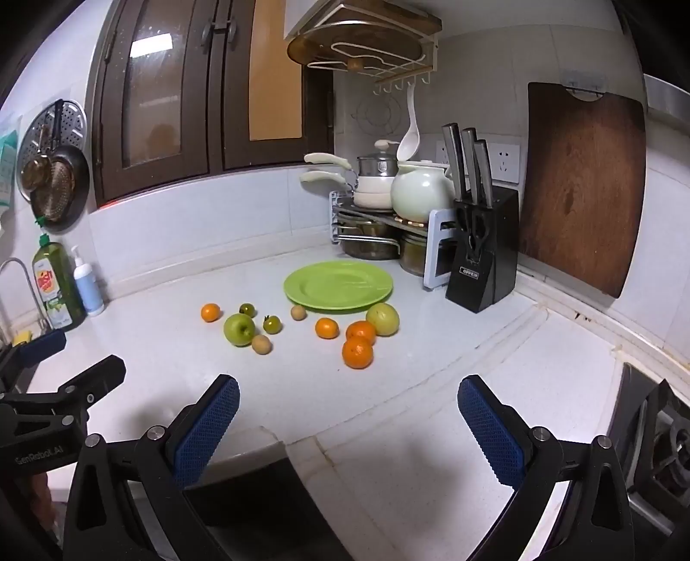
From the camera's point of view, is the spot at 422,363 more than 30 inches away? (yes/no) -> no
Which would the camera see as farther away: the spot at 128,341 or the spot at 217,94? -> spot at 217,94
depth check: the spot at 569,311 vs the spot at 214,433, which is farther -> spot at 569,311
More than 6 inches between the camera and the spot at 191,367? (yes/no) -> yes
